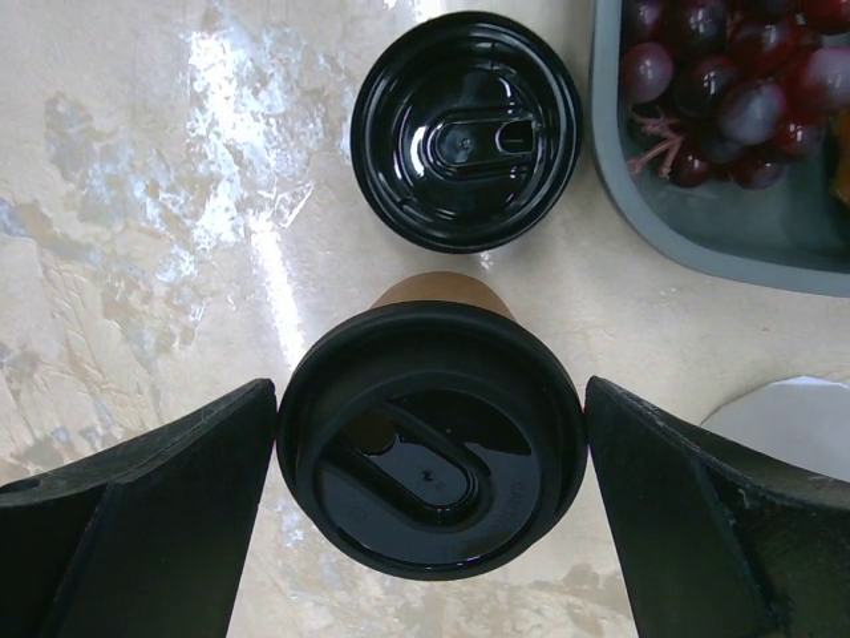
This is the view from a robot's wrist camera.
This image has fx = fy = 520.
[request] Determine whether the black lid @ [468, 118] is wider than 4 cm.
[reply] Yes.
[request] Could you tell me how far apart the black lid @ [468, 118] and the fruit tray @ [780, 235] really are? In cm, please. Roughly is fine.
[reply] 15
